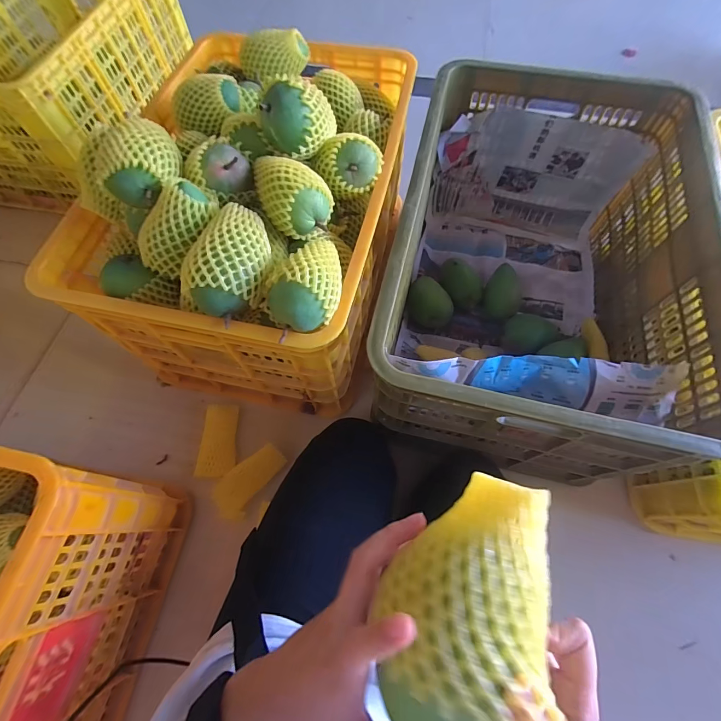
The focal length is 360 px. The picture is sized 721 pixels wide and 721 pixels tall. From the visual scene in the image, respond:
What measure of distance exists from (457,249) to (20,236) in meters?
1.069

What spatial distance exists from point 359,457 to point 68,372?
72.3 cm

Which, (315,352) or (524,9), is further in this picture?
(524,9)

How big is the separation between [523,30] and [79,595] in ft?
6.323

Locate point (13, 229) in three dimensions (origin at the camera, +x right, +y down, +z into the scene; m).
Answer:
(-0.853, -0.323, 0.889)

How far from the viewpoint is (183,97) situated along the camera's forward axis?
1.793 feet

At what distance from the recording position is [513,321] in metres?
0.657

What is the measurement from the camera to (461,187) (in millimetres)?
797

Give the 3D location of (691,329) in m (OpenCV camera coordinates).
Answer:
(0.423, -0.040, 0.462)

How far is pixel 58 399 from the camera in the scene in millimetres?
803

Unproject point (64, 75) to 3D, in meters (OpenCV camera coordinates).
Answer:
(-0.565, -0.544, 0.690)

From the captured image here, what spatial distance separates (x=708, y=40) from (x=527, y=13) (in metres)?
0.605

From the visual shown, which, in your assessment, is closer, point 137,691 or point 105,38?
point 137,691

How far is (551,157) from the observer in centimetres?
69.7

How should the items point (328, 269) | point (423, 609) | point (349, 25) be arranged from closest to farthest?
point (423, 609)
point (328, 269)
point (349, 25)

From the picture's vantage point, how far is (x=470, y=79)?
2.018ft

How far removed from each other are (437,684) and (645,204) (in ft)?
2.493

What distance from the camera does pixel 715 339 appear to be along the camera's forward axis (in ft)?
1.366

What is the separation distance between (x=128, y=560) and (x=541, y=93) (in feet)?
3.106

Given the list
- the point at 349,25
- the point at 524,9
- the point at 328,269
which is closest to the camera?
the point at 328,269

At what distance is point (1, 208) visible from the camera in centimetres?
89.5

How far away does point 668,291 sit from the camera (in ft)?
1.662
